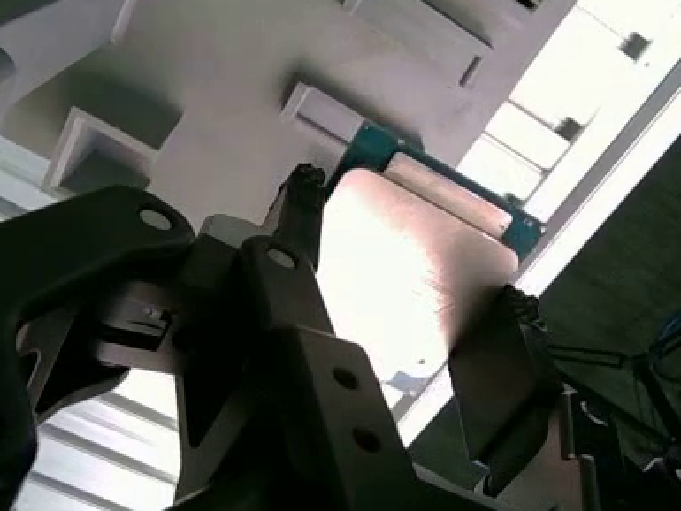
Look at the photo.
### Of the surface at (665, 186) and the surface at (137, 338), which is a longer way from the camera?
The surface at (665, 186)

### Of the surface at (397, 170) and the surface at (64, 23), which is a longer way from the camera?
The surface at (64, 23)

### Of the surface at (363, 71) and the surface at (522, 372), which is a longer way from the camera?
The surface at (363, 71)

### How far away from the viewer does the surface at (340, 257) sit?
14.2cm

